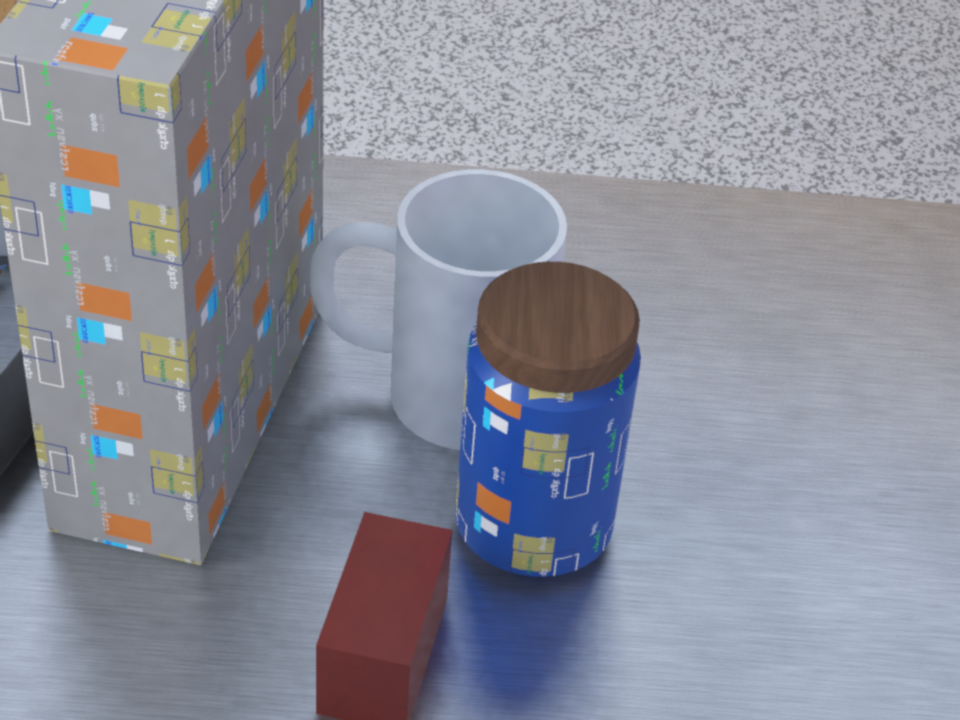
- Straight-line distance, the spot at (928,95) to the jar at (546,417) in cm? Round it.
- Estimated: 150 cm.
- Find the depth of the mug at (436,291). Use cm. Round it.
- 72 cm.
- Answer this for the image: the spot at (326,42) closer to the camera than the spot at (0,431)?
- nope
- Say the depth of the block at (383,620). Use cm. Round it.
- Depth: 66 cm.
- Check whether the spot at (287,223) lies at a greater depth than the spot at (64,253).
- yep
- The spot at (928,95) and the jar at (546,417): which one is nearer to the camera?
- Looks like the jar at (546,417).
